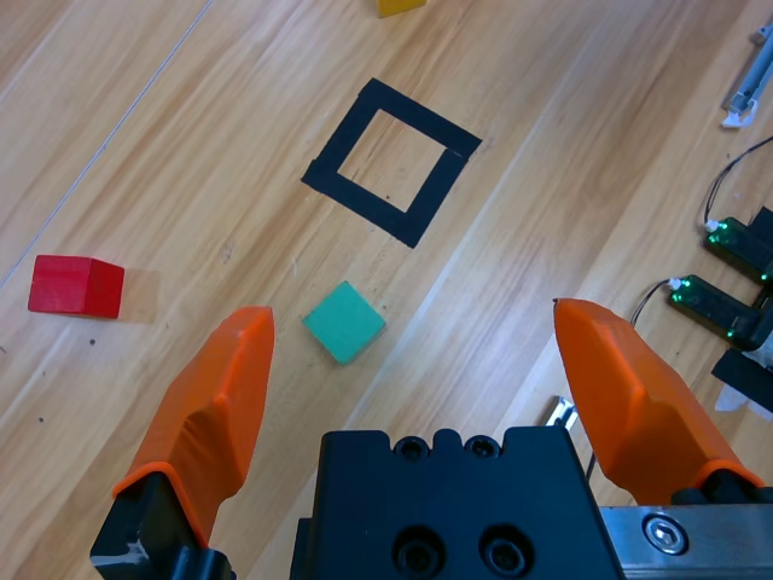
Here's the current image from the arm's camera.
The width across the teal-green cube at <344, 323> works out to 4 cm.
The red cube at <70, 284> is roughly 4 cm across.
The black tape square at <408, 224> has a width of 10 cm.
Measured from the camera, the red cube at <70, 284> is 32 cm away.
